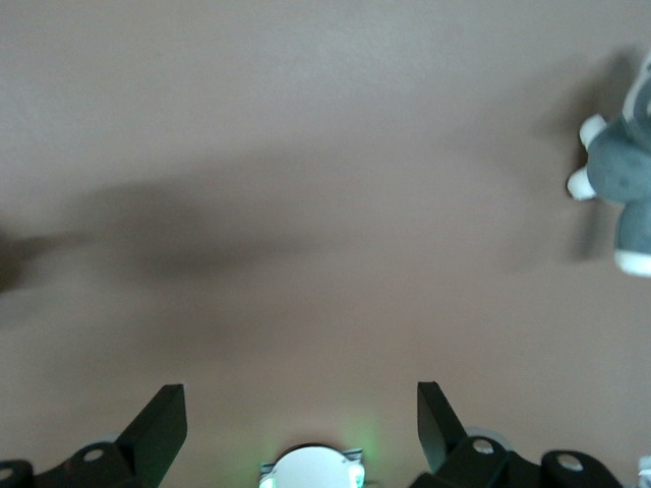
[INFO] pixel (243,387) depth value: 64.3 cm
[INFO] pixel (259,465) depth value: 70.5 cm
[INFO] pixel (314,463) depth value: 66.7 cm
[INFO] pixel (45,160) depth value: 49.9 cm
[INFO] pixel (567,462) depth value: 9.4 cm
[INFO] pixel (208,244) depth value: 55.5 cm
